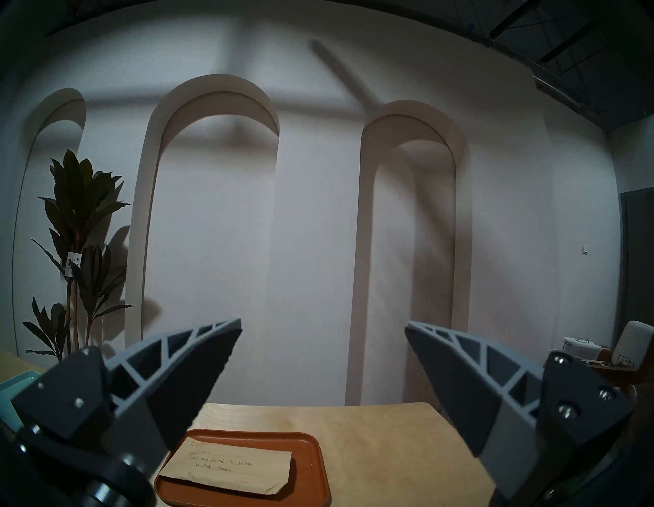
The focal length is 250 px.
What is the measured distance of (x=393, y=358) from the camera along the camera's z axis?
5.496 feet

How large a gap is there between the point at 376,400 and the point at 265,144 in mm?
1904

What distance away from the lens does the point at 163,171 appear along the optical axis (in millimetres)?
1499

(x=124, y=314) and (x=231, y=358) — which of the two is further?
(x=231, y=358)

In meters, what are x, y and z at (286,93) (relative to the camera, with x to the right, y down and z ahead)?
(-0.228, -0.986, 1.453)

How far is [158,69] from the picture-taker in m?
1.32

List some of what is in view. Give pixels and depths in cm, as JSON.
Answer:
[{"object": "orange-brown tray", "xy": [315, 456], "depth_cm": 37.1}, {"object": "plain envelope", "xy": [230, 470], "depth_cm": 29.9}]

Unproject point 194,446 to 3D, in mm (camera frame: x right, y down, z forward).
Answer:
(-208, 312, 345)

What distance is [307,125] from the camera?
1.46 m

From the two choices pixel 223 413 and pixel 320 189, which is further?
pixel 320 189

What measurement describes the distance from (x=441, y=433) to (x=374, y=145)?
5.624 ft

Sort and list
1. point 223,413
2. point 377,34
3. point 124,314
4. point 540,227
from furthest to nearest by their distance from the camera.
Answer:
point 540,227 > point 377,34 > point 124,314 > point 223,413

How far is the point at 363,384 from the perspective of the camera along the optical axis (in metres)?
1.64

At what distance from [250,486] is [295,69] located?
190.2 cm

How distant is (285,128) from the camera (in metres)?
1.44

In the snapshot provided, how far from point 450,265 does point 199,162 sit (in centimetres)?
187.4

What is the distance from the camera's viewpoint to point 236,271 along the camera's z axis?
1.54 metres

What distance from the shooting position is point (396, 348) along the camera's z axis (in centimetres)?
168.2
